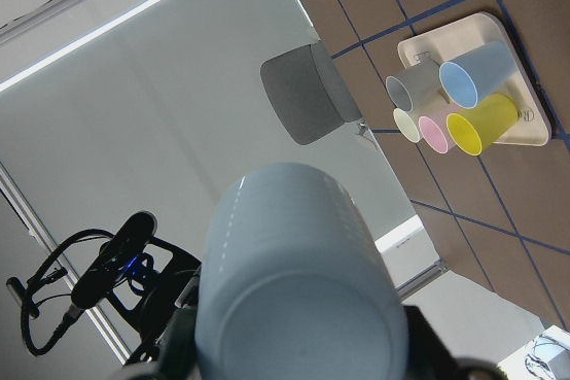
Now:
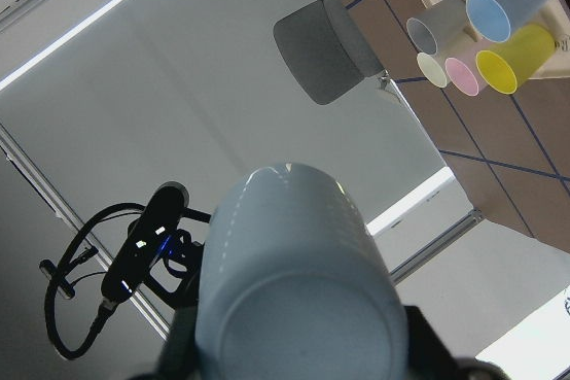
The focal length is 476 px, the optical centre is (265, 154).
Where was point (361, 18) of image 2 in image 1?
[345, 68]
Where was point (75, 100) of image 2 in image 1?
[58, 118]
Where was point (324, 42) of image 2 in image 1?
[309, 85]
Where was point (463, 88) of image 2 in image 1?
[434, 145]
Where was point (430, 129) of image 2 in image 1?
[403, 179]
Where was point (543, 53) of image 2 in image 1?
[507, 121]
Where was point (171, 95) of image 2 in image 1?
[155, 122]
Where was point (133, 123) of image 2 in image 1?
[114, 145]
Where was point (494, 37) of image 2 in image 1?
[462, 103]
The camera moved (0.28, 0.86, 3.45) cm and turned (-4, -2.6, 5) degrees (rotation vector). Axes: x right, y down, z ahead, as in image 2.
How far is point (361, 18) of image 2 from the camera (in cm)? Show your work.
Match in image 1: (345, 68)
Lens distortion: small
Corrected for the turn = (345, 68) rotated by (4, 2.6, -5) degrees = (359, 25)
Parallax in y = 25 − 18 = 7 px, too small to triangulate
Depth by eye ≈ 120.8 cm
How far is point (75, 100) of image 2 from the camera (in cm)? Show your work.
Match in image 1: (58, 118)
Lens distortion: small
Corrected for the turn = (58, 118) rotated by (4, 2.6, -5) degrees = (78, 102)
Parallax in x = 78 − 75 = 3 px, too small to triangulate
Depth by eye ≈ 210.8 cm
